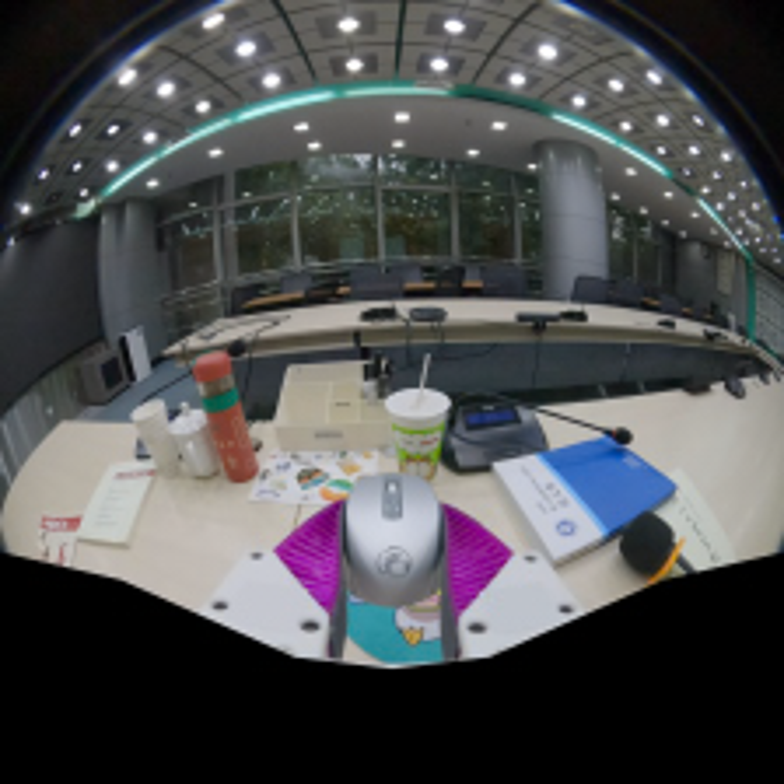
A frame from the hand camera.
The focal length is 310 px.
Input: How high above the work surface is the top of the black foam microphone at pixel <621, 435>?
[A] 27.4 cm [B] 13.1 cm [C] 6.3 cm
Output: C
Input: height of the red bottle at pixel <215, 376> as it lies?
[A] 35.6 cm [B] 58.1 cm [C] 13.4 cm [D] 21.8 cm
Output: D
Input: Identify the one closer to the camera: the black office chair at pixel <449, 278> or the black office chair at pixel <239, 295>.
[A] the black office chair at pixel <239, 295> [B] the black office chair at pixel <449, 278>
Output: B
